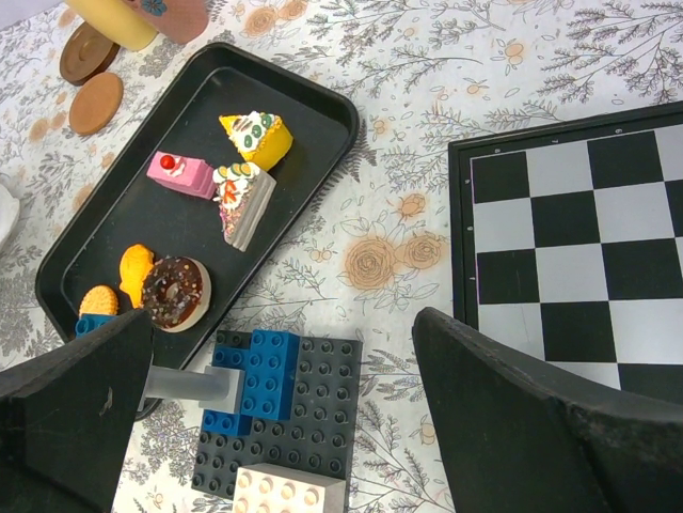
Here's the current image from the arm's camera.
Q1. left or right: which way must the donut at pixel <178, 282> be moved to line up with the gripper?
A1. right

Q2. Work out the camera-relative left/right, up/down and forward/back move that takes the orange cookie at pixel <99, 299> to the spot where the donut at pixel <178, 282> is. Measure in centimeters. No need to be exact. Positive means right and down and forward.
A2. 9, -2, -6

